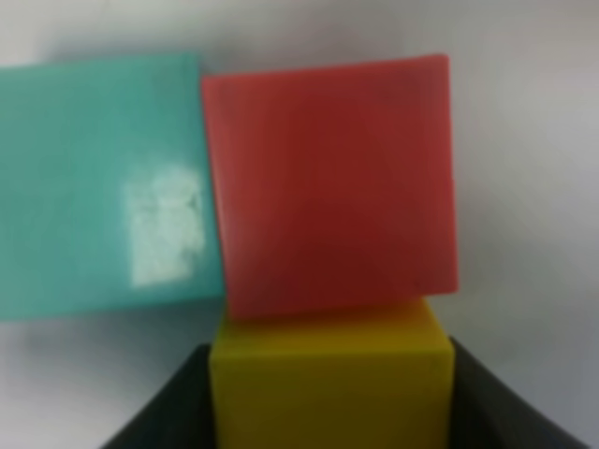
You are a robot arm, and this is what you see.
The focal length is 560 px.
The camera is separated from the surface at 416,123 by 0.092 m.
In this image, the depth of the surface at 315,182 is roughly 0.092 m.
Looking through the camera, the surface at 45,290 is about 0.103 m away.
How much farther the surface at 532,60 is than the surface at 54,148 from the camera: 0.030 m.
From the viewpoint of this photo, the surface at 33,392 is 0.138 m away.
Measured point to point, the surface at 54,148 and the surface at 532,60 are 0.103 m apart.
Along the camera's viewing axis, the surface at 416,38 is 0.127 m out.
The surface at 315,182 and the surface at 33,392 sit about 0.094 m from each other.
